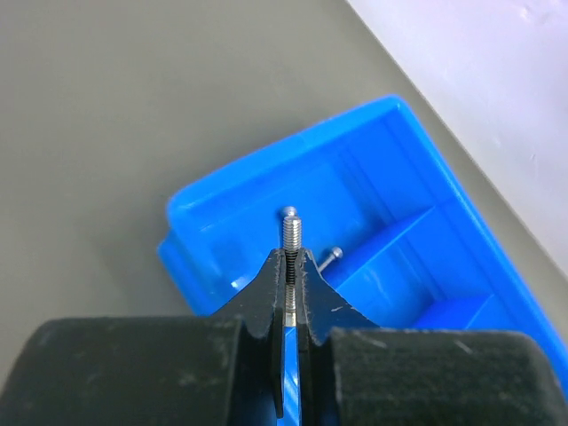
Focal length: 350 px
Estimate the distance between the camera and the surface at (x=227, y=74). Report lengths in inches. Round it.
12in.

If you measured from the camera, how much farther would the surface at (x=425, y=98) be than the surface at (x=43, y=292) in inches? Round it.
9in.

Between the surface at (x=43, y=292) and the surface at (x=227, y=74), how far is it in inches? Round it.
8in.

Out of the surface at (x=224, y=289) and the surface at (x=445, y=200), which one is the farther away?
The surface at (x=445, y=200).

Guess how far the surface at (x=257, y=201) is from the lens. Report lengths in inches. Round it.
10in.

